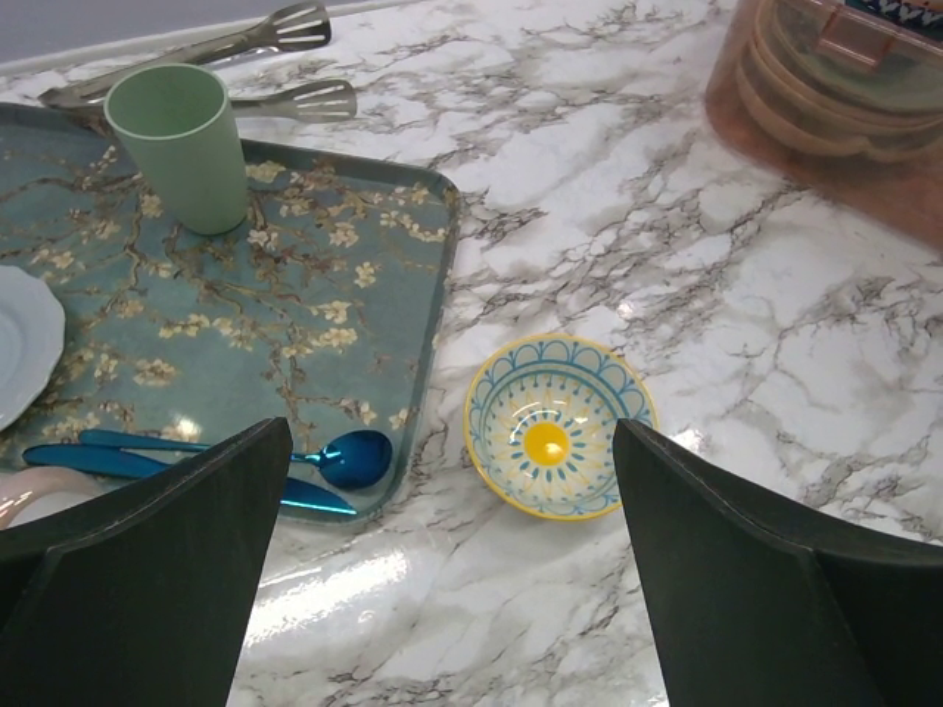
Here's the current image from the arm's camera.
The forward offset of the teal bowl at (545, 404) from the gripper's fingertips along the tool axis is 15.7 centimetres.
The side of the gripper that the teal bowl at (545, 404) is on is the right.
